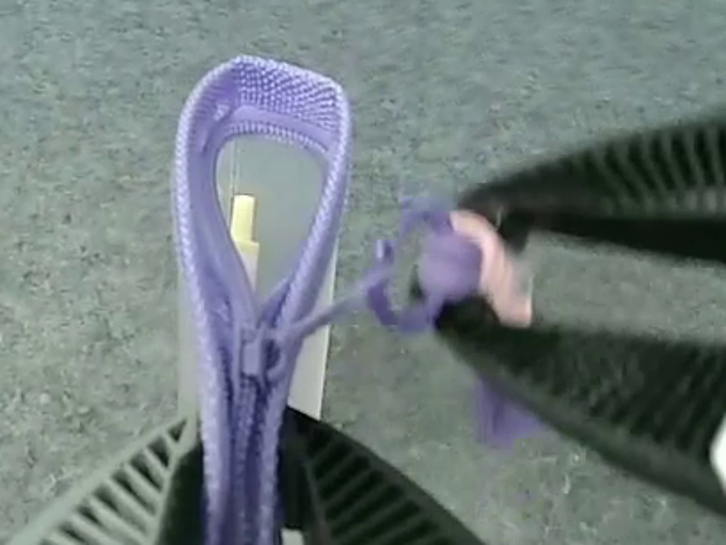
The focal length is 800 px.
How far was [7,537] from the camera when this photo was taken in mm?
295

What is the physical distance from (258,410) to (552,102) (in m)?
0.45

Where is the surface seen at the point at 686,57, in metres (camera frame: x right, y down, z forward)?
(0.223, -0.149, 0.589)

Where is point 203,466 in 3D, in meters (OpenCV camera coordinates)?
(-0.024, 0.029, 0.118)

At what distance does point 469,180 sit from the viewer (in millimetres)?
470

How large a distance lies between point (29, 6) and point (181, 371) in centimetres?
26.3

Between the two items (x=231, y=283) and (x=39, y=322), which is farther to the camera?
(x=39, y=322)

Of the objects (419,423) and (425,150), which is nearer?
(419,423)

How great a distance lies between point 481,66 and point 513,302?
404mm

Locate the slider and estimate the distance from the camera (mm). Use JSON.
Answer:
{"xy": [258, 348], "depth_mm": 123}

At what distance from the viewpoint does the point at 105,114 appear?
1.422 ft

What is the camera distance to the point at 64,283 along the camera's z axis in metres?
0.37

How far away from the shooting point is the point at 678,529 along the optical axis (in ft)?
1.21

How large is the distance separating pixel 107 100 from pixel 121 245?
0.336 ft

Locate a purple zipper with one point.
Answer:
(251,254)

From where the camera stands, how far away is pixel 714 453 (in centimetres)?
11.7

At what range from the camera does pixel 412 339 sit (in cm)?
39.5

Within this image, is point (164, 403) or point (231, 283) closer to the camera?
point (231, 283)

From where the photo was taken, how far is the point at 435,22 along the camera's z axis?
55.0 cm
